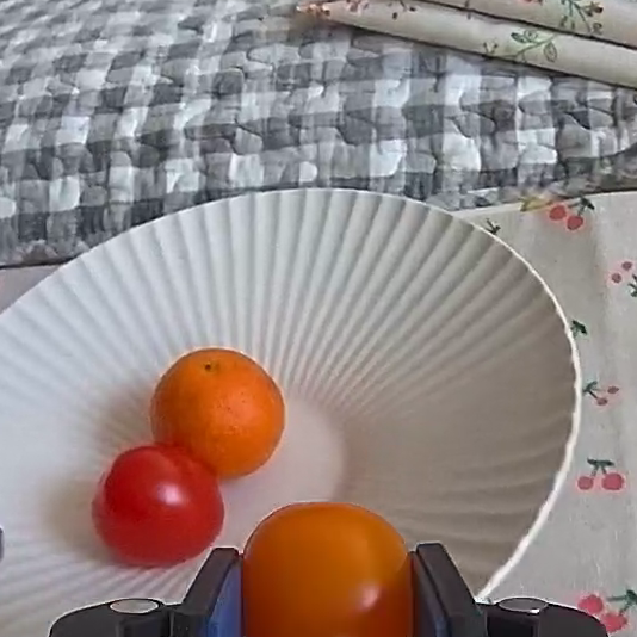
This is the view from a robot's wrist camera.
Starting from the red tomato at x=158, y=501, which way in the image do you go to reach the white ribbed plate at x=329, y=268: up or down?
up
Is the width of the red tomato at x=158, y=501 larger than 1.1 inches? (Y/N)
Y
Does the white ribbed plate at x=329, y=268 have to move farther from or closer to the camera to get to the orange-coloured tomato at x=329, y=601?
closer
To put the orange-coloured tomato at x=329, y=601 where the red tomato at x=158, y=501 is, should it go right or left in the photo?
left
Quick one: is the red tomato at x=158, y=501 closer to the lens than the orange-coloured tomato at x=329, y=601, or farther?
farther
Someone wants to drag the red tomato at x=158, y=501 to the white ribbed plate at x=329, y=268. Do they drag it right or left in the picture?
right
